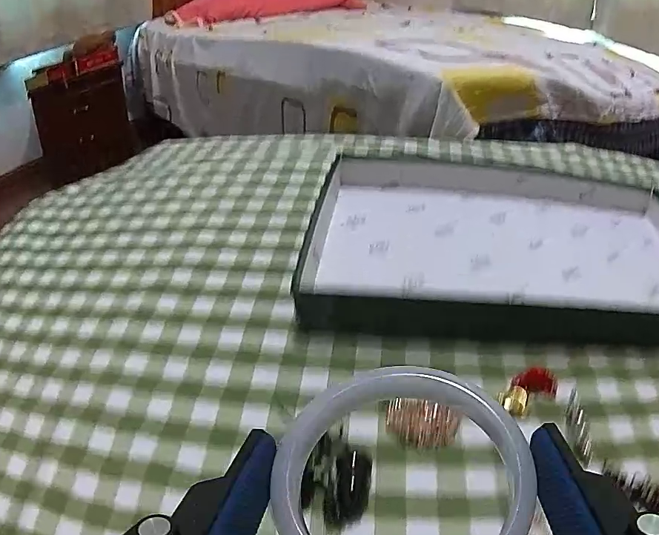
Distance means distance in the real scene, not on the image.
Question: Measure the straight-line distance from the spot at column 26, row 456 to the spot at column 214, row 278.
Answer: roughly 18.4 cm

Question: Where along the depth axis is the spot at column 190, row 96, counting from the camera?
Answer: roughly 145.7 cm

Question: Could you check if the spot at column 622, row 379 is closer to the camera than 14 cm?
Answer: no

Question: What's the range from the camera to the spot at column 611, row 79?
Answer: roughly 101.0 cm

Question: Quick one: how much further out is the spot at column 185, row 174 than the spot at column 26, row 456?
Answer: roughly 29.2 cm

